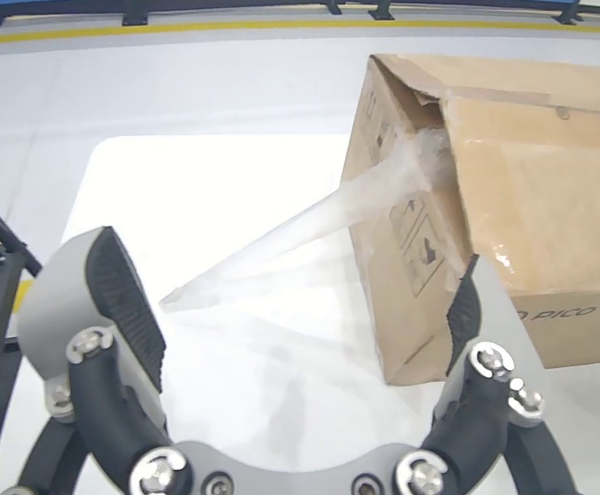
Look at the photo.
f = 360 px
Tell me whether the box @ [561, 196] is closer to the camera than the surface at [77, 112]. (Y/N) Y
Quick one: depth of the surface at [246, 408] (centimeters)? About 28.6 cm
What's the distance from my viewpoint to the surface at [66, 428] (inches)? About 3.1 in
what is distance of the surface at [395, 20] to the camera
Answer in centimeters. About 204.5 cm
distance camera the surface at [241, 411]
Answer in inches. About 11.2 in
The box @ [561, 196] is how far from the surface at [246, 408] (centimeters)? About 26.1 cm
